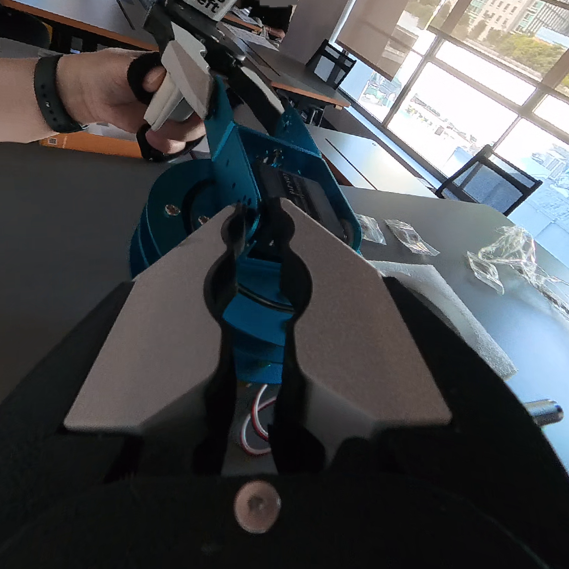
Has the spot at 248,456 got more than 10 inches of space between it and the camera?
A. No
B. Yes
A.
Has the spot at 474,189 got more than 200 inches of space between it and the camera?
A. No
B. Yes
A.
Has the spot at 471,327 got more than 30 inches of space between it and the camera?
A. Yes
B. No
B.
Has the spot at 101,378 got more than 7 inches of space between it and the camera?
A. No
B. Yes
A.
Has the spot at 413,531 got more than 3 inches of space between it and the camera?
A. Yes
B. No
B.
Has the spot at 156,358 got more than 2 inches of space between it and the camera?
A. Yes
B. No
A.
